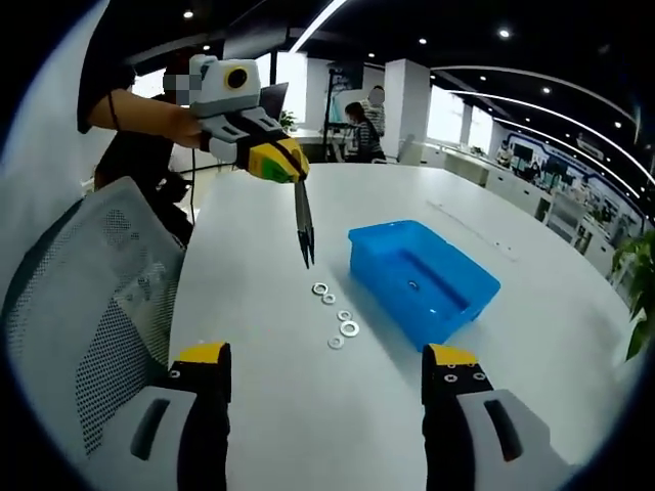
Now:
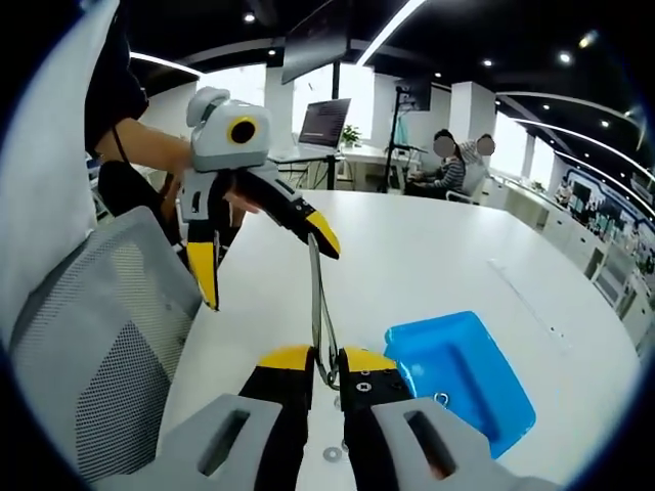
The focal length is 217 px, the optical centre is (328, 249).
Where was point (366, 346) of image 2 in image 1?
[335, 259]
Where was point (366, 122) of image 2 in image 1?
[301, 105]
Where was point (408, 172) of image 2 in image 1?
[345, 148]
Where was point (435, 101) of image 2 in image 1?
[368, 80]
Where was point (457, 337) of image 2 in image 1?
[408, 243]
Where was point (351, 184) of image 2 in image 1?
hidden
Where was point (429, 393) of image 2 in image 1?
[399, 281]
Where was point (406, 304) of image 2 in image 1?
hidden
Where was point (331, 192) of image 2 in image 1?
hidden
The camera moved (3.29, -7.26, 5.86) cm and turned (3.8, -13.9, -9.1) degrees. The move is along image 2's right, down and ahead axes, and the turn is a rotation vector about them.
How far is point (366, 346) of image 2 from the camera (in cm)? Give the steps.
Match in image 1: (335, 259)
Lens distortion: too large to triangulate
Depth ≈ 23.2 cm
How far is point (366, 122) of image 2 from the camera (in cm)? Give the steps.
Match in image 1: (301, 105)
Lens distortion: too large to triangulate
Depth ≈ 376.4 cm
